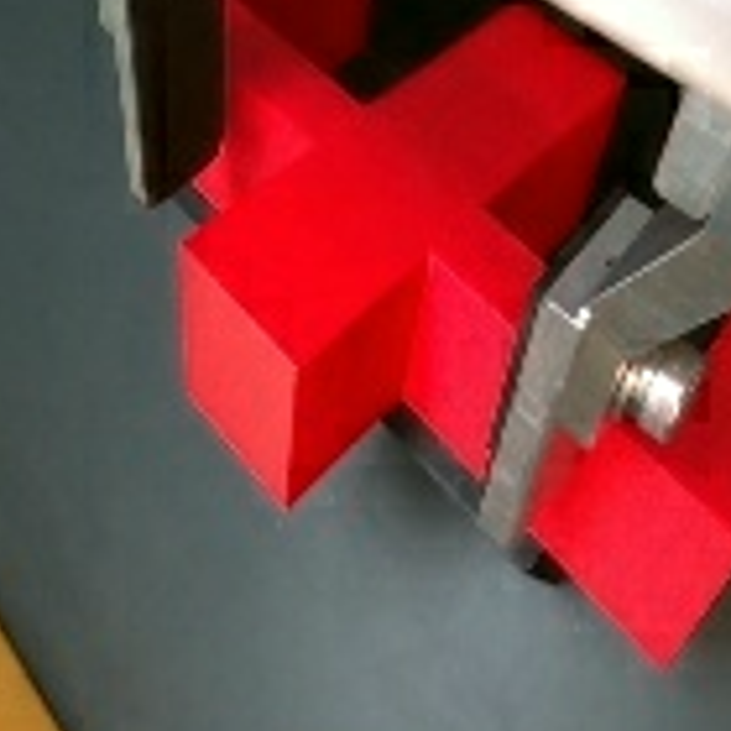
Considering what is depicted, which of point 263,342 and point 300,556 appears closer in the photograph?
point 263,342

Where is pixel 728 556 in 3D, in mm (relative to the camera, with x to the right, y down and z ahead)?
(56, 23, 132)

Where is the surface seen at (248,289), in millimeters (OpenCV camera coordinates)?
(-20, -10, 142)

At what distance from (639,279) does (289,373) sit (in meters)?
0.055

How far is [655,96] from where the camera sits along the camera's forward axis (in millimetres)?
191

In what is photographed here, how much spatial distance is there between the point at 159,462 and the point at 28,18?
14.3 centimetres

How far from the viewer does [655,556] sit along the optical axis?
143 mm

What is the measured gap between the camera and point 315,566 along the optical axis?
0.749ft

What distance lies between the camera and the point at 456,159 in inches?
6.65

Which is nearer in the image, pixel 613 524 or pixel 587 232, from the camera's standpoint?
pixel 587 232

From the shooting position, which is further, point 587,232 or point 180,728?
point 180,728

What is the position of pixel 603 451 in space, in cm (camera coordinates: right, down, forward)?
(4.0, 1.1, 14.2)

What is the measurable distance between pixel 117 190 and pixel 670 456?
0.650ft

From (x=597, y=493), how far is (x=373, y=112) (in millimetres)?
73

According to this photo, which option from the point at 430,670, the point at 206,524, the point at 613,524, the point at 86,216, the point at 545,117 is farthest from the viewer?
the point at 86,216

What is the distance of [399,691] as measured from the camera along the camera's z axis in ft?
0.705

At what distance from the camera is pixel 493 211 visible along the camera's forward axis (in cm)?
16.7

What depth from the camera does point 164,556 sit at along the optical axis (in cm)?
24.4

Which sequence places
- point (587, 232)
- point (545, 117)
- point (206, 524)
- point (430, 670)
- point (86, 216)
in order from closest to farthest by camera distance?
1. point (587, 232)
2. point (545, 117)
3. point (430, 670)
4. point (206, 524)
5. point (86, 216)

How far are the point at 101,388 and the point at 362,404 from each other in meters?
0.133

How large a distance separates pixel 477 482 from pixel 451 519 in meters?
0.051

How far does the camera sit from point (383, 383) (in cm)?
16.3

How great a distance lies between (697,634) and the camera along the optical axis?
19.5cm
